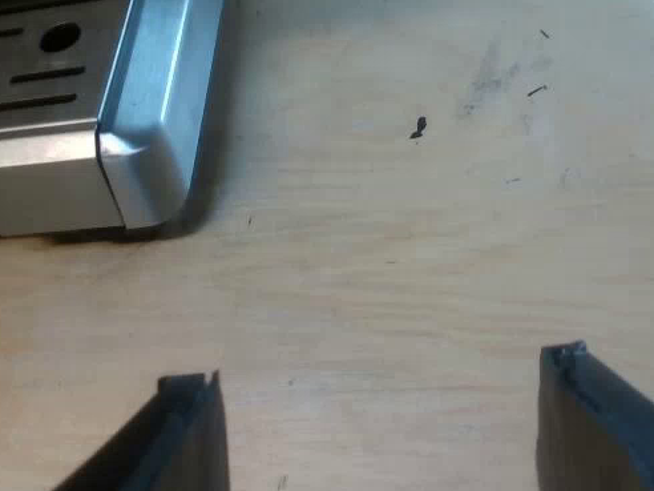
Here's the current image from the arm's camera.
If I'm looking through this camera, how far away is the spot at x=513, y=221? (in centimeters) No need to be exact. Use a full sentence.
The spot at x=513, y=221 has a depth from the camera of 33 cm.
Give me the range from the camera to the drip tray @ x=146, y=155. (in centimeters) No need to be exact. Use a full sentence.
The camera is separated from the drip tray @ x=146, y=155 by 33 cm.
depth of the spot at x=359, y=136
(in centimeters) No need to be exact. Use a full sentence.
Looking through the camera, the spot at x=359, y=136 is about 37 cm away.
